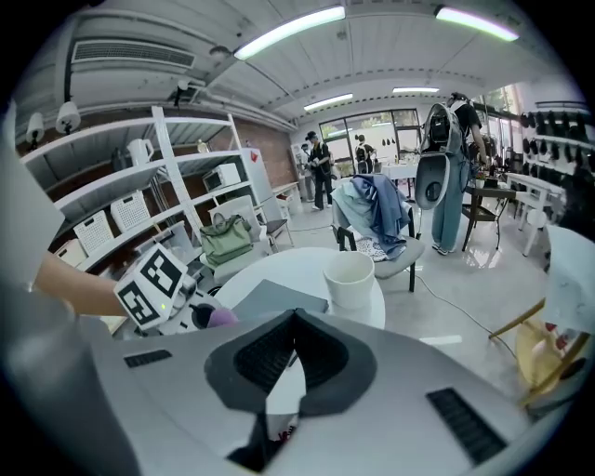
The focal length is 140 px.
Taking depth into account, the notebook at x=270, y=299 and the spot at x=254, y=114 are 3.57 m apart.
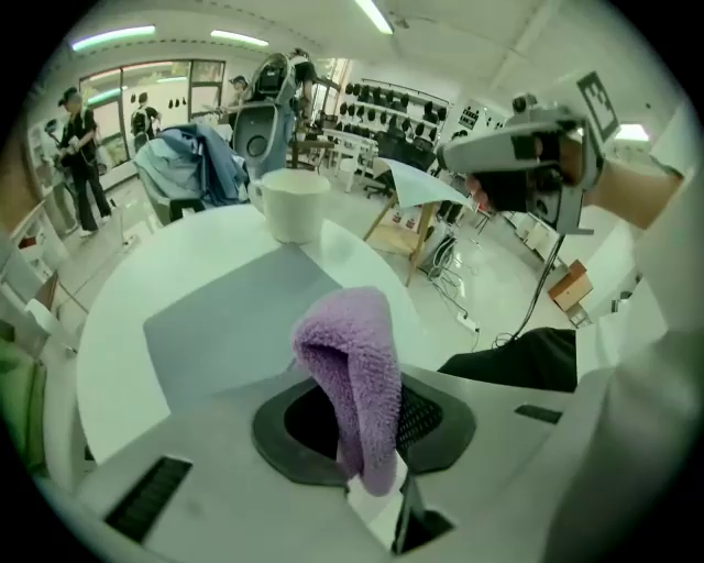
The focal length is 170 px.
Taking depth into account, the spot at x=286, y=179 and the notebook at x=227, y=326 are 0.23 m apart.
